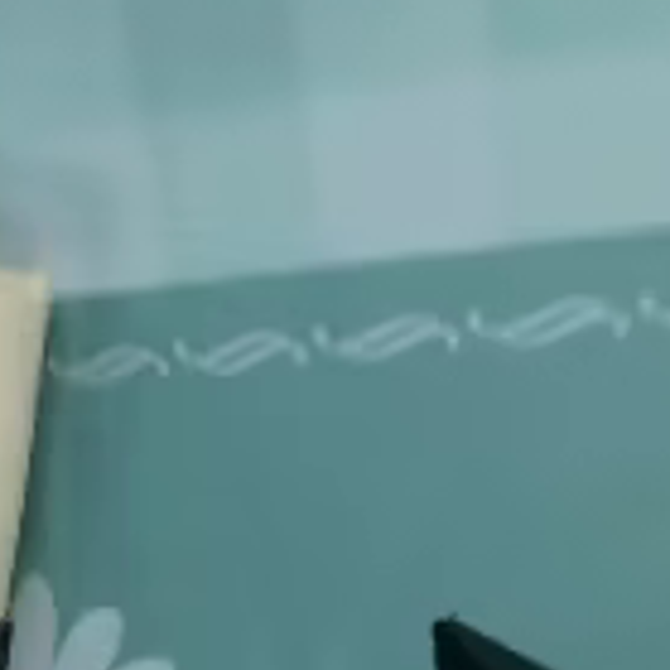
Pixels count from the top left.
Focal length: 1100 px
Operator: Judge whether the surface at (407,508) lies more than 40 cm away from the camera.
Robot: Nope.
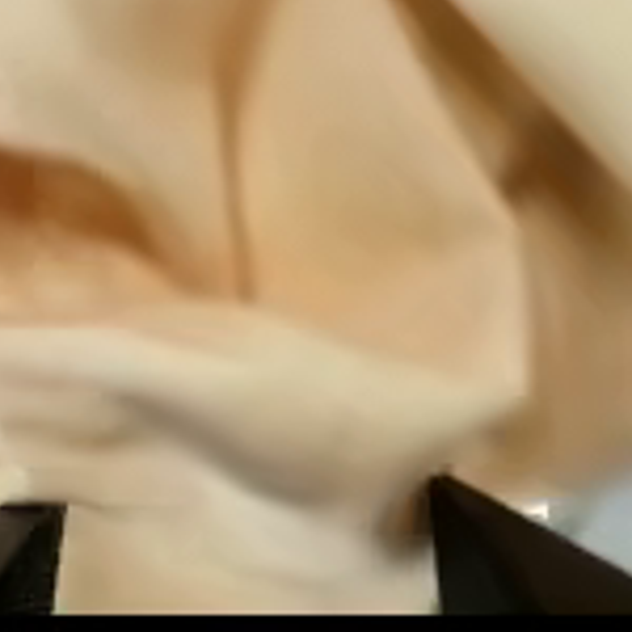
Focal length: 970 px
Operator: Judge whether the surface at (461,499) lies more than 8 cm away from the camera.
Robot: Yep.
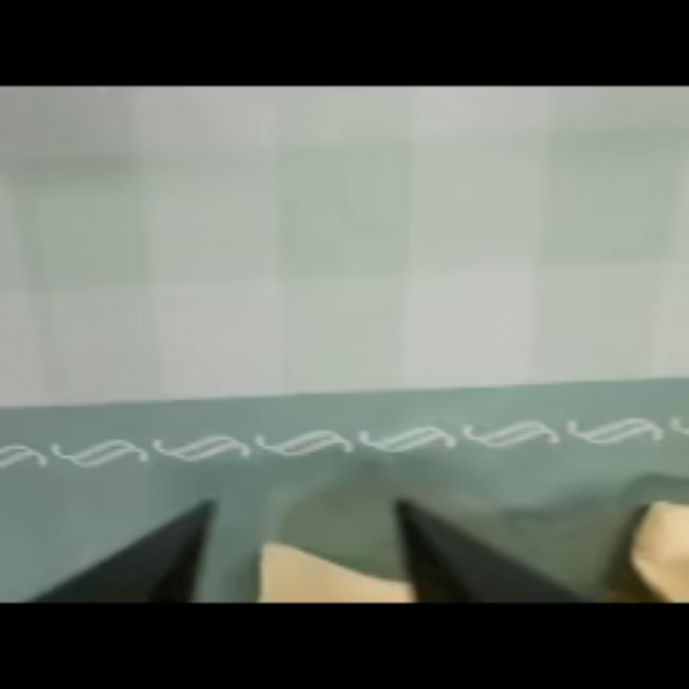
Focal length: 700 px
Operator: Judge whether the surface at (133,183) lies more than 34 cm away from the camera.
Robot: Nope.
